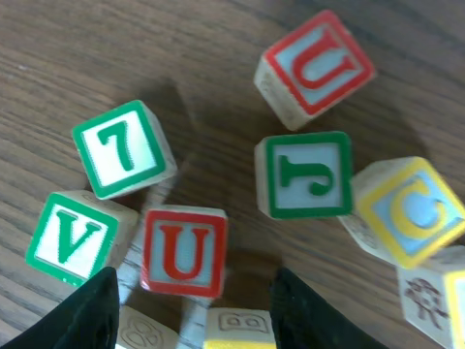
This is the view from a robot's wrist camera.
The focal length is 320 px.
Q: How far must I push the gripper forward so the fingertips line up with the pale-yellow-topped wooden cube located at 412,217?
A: Depth-wise, along the approach, the pale-yellow-topped wooden cube located at 412,217 lies in front of the fingers by 0.020 m.
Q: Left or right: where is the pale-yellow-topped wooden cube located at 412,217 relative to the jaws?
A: Measured against the claw, the pale-yellow-topped wooden cube located at 412,217 lies right.
